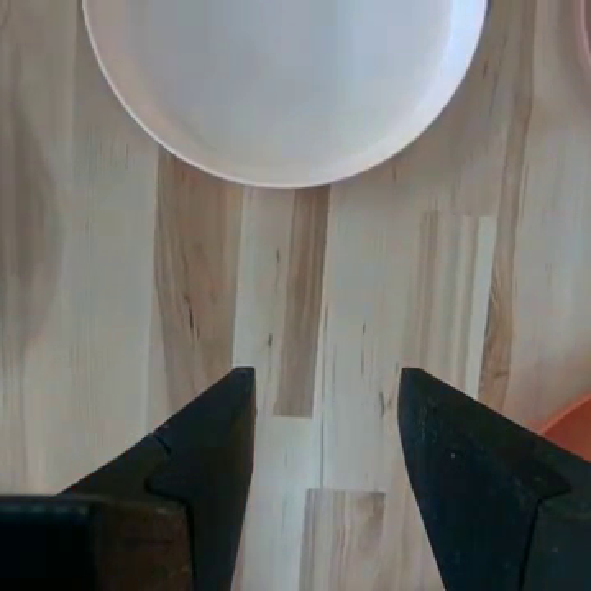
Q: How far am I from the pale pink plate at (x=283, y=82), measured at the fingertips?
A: Something like 20.2 cm.
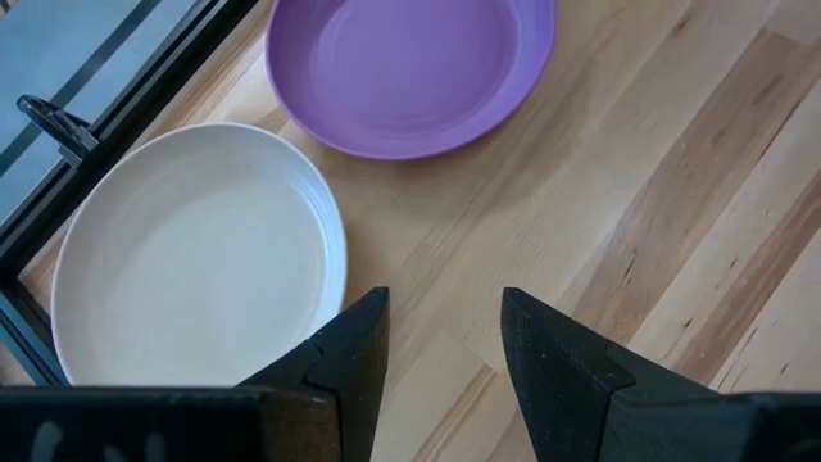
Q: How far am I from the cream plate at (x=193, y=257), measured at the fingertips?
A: Something like 24.3 cm.
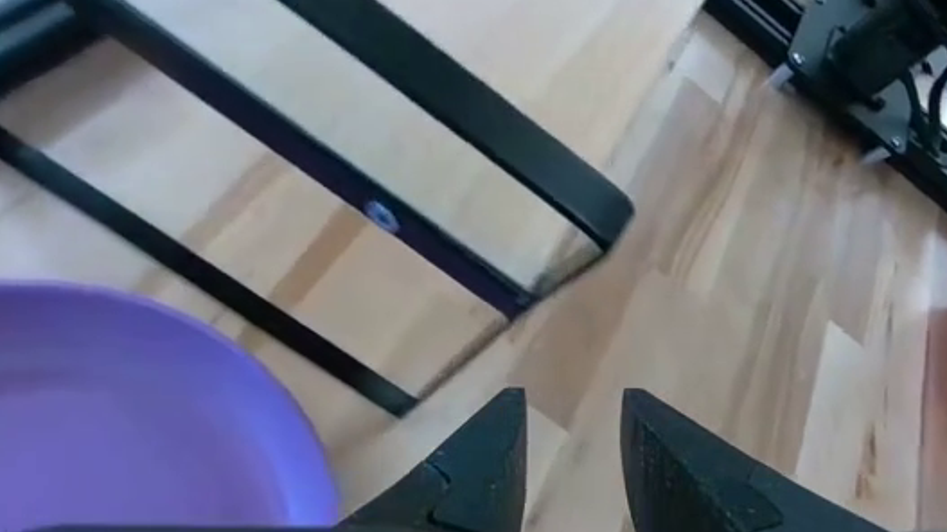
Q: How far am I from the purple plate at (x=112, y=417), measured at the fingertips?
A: Something like 18.9 cm.
